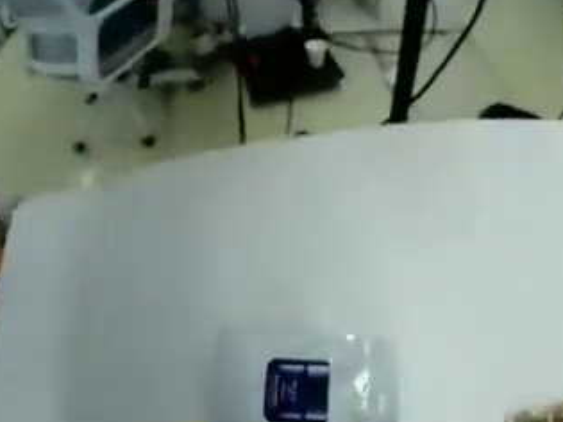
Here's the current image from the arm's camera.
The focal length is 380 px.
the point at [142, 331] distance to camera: 0.7 ft
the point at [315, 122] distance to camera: 4.4 ft
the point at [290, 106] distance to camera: 4.6 ft
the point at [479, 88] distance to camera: 4.7 ft
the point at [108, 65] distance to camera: 3.5 ft
